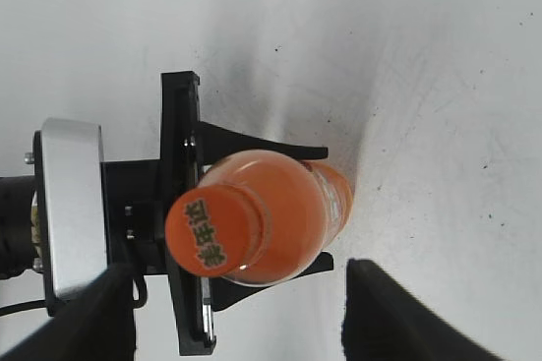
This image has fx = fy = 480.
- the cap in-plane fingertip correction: Left 0.3in / up 0.2in.
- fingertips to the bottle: Right 0.2in / up 0.1in / forward 1.5in.
